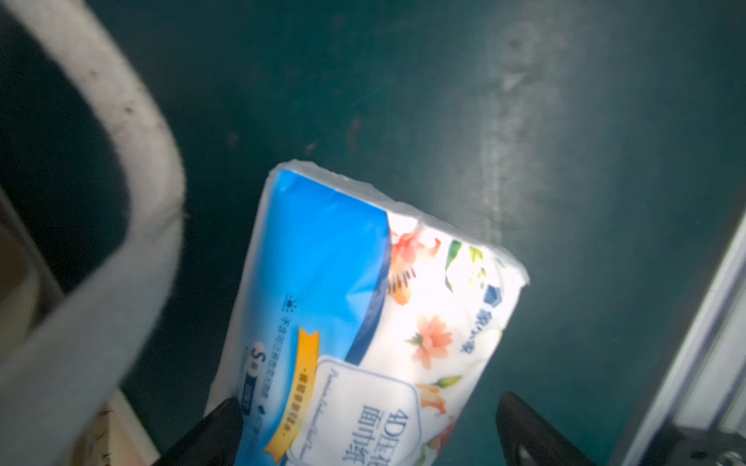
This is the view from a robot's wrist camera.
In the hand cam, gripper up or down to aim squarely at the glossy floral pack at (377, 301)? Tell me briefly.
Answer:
Go up to aim at the glossy floral pack at (377, 301).
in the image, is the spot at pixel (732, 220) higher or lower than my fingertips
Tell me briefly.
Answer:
In the image, the spot at pixel (732, 220) appears higher than the fingertips.
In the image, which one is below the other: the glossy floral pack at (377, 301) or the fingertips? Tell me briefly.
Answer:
In the image, the fingertips are below the glossy floral pack at (377, 301).
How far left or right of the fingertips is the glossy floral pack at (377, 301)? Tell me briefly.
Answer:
Roughly 0.002m right for the glossy floral pack at (377, 301).
